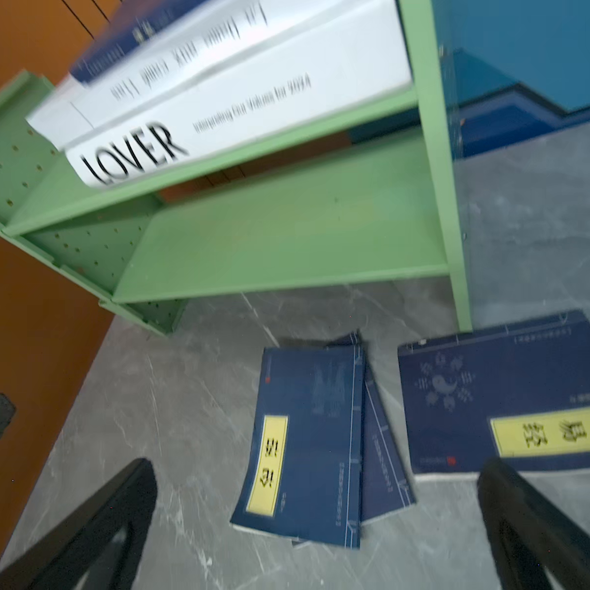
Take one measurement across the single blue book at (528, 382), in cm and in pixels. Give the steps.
Actual span ≈ 13.2 cm
Opposite edges: (521, 321), (539, 472)
Span in the image = sqrt((539 - 521)^2 + (472 - 321)^2) = 152 px
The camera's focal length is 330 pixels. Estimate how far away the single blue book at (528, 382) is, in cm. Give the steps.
Distance from the camera = focal length * actual span / span in the image = 330 * 13.2 / 152 = 28.7 cm
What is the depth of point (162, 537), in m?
0.41
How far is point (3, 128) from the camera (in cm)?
40.9
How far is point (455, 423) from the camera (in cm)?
31.6
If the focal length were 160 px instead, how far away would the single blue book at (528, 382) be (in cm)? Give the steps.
Distance from the camera = focal length * actual span / span in the image = 160 * 13.2 / 152 = 13.9 cm
